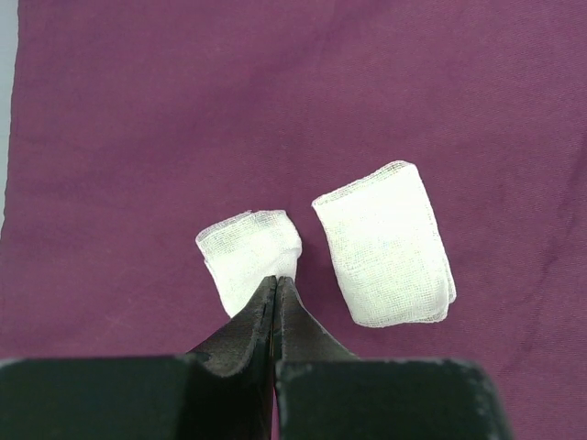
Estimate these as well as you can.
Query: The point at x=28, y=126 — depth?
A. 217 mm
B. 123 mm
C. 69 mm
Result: A.
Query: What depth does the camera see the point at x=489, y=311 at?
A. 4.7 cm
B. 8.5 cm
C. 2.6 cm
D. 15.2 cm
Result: D.
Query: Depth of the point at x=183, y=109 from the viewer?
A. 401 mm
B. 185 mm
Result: B.
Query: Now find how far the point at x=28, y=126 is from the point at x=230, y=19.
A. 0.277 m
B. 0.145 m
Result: B.
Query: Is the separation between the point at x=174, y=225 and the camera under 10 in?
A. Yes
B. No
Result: A.
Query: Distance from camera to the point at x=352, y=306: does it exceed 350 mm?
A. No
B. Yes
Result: A.
